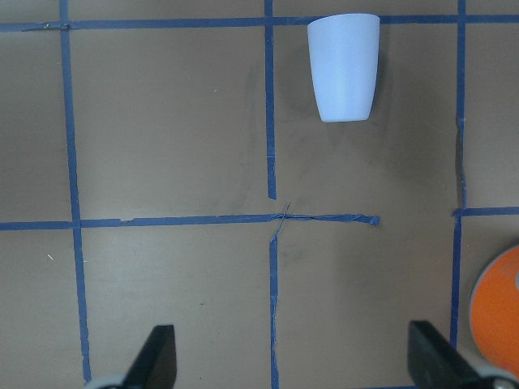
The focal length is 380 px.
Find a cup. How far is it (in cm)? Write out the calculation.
Pixel: (345, 69)
Endpoints: (310, 67), (377, 67)
Apparent size = 377 - 310 = 67 px
True size: about 7.2 cm
Distance = focal length * true size / apparent size = 380 * 7.2 / 67 = 40.8 cm
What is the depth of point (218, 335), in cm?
49.4
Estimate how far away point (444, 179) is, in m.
0.480
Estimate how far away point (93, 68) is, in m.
0.451
